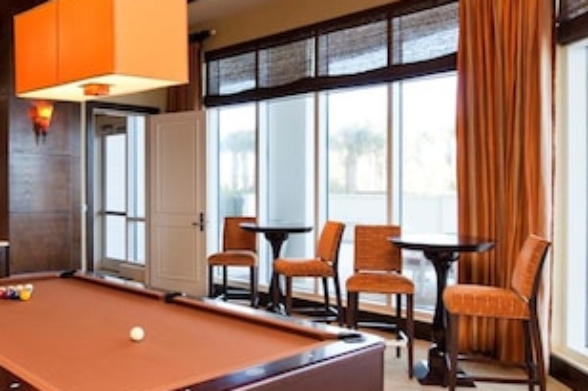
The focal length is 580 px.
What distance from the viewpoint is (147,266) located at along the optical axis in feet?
22.6

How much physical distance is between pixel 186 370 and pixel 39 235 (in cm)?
398

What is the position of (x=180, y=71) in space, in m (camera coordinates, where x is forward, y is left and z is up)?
(2.42, 0.49, 0.52)

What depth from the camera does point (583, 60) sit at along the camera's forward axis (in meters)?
4.39

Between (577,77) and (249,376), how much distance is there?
3.57m

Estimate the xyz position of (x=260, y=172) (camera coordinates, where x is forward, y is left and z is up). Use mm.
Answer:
(6424, 395, 251)

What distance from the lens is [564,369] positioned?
14.0 ft

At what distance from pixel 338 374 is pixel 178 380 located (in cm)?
56

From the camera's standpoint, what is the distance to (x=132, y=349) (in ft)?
6.80

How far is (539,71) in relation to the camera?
4279mm

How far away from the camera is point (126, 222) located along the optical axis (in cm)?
799

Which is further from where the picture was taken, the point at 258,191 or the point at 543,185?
the point at 258,191

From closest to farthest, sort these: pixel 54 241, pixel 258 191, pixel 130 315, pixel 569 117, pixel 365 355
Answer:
pixel 365 355 → pixel 130 315 → pixel 569 117 → pixel 54 241 → pixel 258 191

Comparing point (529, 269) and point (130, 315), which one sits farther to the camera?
point (529, 269)

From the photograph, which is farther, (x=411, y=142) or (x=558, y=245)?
(x=411, y=142)

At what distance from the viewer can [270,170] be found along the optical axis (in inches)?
255

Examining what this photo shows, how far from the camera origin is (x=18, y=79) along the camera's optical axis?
103 inches

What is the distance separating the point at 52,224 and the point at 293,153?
2.59m

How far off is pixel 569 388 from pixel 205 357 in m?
3.02

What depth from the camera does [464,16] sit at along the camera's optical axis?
472cm

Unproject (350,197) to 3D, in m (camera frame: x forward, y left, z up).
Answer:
(5.78, -0.50, -0.02)

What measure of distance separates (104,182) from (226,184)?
2.36m

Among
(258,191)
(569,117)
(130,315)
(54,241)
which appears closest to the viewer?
(130,315)
